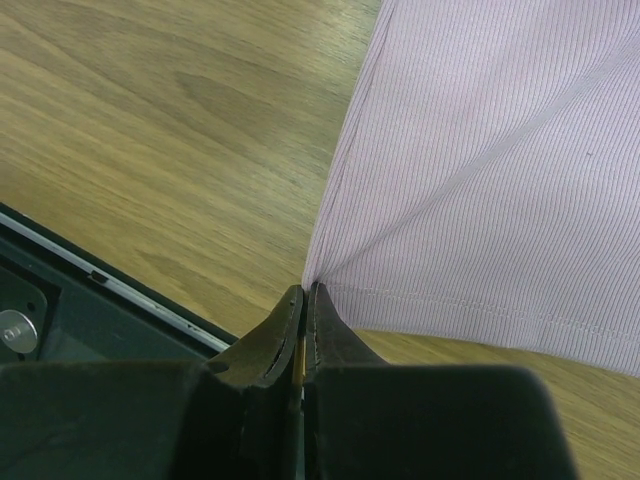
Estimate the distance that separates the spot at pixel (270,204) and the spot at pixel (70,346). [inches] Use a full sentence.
The distance separating the spot at pixel (270,204) and the spot at pixel (70,346) is roughly 6.7 in.
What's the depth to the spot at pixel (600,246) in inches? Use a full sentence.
The depth at the spot at pixel (600,246) is 6.2 in.
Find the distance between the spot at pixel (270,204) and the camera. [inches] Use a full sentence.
The spot at pixel (270,204) sits 7.4 in from the camera.
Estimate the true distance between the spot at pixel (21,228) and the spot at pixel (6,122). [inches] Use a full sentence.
The vector from the spot at pixel (21,228) to the spot at pixel (6,122) has a length of 2.4 in.
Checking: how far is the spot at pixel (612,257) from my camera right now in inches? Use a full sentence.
The estimated depth of the spot at pixel (612,257) from the camera is 6.2 in.
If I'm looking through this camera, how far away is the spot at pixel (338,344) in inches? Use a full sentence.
The range from the camera to the spot at pixel (338,344) is 3.4 in.
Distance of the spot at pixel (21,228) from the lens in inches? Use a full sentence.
The distance between the lens and the spot at pixel (21,228) is 9.2 in.
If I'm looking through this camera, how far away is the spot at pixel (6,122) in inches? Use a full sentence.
From where the picture was taken, the spot at pixel (6,122) is about 8.3 in away.
